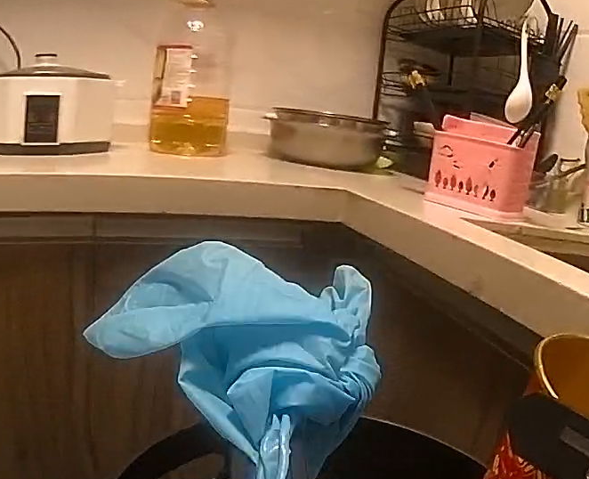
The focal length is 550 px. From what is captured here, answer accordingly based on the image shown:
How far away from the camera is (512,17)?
1042 mm

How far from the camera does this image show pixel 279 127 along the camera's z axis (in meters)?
1.14

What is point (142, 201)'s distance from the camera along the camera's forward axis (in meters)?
0.68

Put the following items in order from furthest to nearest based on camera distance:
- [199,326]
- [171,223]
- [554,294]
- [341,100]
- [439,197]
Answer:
[341,100] > [439,197] > [171,223] > [554,294] > [199,326]

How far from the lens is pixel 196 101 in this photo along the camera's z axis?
1014 millimetres

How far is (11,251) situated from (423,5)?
99.3 cm

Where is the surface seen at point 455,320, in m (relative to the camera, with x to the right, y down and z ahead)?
(0.173, 0.084, 0.571)

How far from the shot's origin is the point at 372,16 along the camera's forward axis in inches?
52.50

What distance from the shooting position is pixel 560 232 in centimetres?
78.4

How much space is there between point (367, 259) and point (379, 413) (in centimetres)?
20.8

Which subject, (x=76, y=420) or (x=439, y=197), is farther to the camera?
(x=439, y=197)

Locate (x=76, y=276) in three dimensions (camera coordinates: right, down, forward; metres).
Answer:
(-0.287, 0.044, 0.687)

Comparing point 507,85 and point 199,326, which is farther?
point 507,85

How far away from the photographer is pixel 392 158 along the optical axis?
1322 millimetres

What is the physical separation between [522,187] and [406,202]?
0.19 meters

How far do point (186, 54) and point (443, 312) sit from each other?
688 millimetres

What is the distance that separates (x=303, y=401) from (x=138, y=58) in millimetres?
1184

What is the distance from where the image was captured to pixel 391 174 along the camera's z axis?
1251mm

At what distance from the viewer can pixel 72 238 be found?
2.215 feet

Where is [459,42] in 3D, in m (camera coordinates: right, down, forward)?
(0.387, -0.472, 1.202)

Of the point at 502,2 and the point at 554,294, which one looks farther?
the point at 502,2

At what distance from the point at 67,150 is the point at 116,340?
83.0 cm

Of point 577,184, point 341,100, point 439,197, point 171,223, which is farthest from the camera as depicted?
point 341,100
